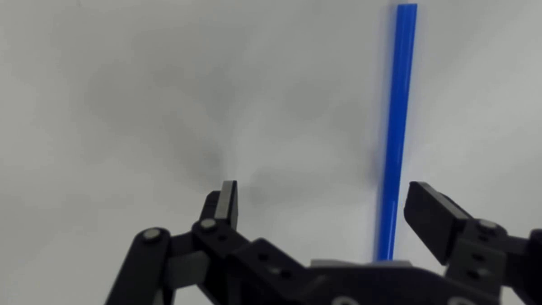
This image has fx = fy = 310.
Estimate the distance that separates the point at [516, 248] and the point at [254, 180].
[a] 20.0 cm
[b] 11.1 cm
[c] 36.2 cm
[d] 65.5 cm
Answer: b
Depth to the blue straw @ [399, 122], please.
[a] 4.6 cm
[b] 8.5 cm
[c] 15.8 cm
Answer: c
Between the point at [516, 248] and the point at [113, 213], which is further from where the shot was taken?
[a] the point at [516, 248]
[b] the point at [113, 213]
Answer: b
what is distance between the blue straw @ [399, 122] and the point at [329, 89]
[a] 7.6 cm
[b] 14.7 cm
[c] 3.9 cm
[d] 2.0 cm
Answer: c
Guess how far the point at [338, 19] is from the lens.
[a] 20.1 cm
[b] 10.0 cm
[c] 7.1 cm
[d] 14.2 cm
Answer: d
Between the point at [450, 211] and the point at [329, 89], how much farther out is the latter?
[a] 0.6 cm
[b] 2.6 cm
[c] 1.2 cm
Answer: b
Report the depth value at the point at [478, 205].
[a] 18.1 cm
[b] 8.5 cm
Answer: a
